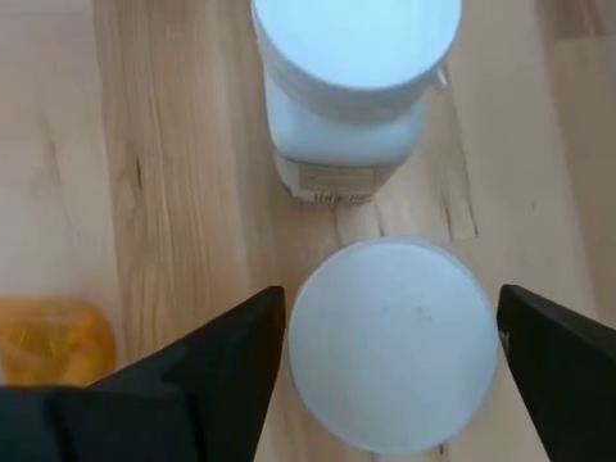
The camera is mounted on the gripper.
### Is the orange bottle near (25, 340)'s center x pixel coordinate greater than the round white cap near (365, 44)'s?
no

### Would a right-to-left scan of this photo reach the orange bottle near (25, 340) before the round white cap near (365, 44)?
no

